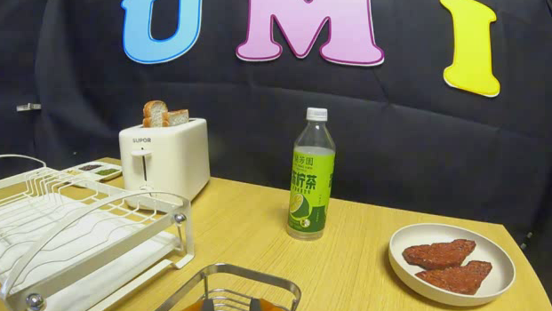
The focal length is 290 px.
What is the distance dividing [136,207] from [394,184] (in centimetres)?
56.2

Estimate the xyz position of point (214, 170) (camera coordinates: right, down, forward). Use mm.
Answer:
(-162, 43, 759)

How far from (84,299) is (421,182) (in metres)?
0.698

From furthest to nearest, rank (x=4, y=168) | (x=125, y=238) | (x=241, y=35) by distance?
(x=4, y=168) > (x=241, y=35) > (x=125, y=238)

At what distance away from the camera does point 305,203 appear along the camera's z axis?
16.13 inches

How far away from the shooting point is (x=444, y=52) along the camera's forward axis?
0.565 meters

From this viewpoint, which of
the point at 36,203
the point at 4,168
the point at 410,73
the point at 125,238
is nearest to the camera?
the point at 125,238

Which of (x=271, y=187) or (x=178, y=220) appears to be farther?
(x=271, y=187)

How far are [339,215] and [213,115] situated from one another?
0.421 metres

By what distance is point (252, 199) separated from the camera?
0.582 m

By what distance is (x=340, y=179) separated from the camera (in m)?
0.682

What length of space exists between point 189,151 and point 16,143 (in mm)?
916

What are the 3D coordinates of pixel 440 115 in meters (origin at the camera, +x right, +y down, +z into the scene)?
(0.384, -0.114, 0.597)

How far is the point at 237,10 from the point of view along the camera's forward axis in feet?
2.156

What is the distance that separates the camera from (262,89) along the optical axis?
685mm

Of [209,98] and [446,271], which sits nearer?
[446,271]

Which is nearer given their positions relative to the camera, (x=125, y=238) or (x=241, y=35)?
(x=125, y=238)

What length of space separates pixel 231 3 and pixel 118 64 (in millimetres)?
414

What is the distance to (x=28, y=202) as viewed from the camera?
0.434 metres

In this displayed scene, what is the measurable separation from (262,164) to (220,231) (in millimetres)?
315

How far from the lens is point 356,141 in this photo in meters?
0.656

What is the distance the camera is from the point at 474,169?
0.597 m

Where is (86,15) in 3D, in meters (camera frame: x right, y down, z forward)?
(-0.656, -0.621, 0.779)
